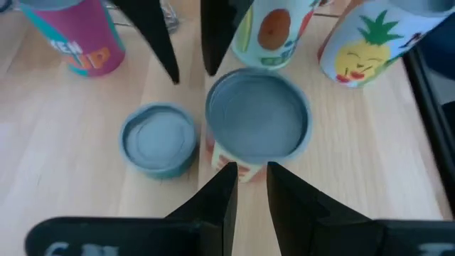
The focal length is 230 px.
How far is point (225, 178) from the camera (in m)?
0.084
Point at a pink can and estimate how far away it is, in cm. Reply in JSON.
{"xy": [86, 43], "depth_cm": 20.8}
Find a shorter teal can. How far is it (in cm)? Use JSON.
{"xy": [158, 139], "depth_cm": 20.3}
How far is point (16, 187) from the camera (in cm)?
19.8
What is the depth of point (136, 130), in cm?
20.3
